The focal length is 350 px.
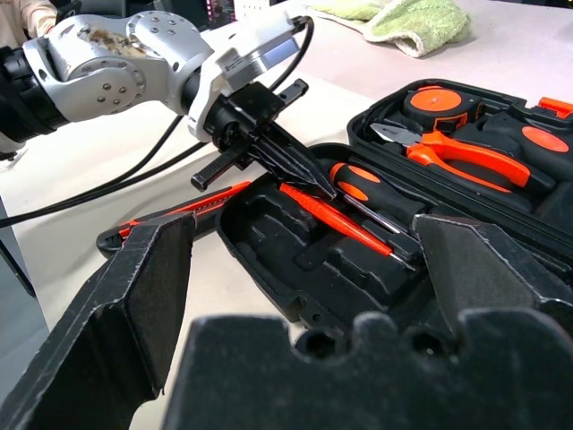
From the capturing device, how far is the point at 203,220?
0.28m

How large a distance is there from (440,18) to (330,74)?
17.0 cm

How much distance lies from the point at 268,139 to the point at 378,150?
96 mm

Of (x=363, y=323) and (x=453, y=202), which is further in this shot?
(x=453, y=202)

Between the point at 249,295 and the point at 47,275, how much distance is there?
172 mm

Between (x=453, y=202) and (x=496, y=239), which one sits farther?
(x=453, y=202)

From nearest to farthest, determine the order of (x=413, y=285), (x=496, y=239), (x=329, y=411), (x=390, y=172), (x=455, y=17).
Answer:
(x=329, y=411), (x=496, y=239), (x=413, y=285), (x=390, y=172), (x=455, y=17)

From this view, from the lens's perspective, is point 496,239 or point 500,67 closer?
point 496,239

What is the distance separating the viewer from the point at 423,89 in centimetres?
34.8

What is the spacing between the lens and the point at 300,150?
257 millimetres

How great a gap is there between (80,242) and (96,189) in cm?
5.8

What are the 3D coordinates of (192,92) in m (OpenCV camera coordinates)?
(-0.066, -0.084, 0.252)

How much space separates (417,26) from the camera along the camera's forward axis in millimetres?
466

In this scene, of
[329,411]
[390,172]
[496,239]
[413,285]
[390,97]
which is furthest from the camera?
[390,97]

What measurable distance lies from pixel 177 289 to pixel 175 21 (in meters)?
0.24

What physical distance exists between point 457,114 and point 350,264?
181 millimetres

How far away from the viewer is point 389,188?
0.26 m

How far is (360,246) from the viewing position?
233mm

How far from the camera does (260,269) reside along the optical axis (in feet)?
0.77

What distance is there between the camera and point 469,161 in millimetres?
278

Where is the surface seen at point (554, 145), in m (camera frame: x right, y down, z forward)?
(0.203, -0.048, 0.264)

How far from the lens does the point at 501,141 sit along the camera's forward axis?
0.919ft

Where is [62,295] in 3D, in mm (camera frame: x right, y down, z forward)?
(-167, 64, 262)
